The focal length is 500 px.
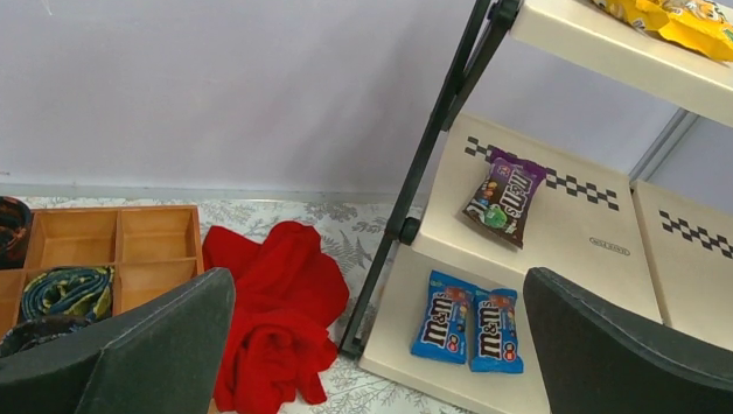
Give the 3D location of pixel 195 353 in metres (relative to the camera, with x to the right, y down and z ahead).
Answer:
(-0.040, 0.034, 0.118)

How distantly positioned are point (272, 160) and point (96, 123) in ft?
0.748

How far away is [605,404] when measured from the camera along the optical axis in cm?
9.4

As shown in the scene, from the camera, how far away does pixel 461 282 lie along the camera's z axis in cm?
67.2

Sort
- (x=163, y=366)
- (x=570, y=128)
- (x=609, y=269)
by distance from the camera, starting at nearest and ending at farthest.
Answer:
(x=163, y=366), (x=609, y=269), (x=570, y=128)

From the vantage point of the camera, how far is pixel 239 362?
0.456 meters

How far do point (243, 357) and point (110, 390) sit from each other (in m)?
0.396

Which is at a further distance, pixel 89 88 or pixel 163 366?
pixel 89 88

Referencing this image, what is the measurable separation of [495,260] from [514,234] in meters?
0.035

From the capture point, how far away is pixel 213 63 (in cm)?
62.0

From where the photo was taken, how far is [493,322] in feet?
2.030

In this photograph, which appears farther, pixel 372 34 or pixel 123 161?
pixel 123 161

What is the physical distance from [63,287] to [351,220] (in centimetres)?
38.4

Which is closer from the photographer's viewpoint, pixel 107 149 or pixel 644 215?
pixel 644 215

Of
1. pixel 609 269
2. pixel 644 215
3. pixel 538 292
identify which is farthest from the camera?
pixel 644 215

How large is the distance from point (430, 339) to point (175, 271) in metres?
0.308

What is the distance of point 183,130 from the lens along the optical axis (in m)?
0.673

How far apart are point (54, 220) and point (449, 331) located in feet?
1.577

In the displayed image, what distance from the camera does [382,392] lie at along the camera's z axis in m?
0.569

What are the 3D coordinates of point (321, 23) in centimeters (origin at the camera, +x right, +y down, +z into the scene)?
(-5.5, -22.4, 61.7)

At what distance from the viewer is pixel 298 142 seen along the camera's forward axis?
728mm

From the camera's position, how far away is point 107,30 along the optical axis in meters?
0.566

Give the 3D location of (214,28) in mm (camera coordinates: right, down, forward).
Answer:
(-177, -208, 591)
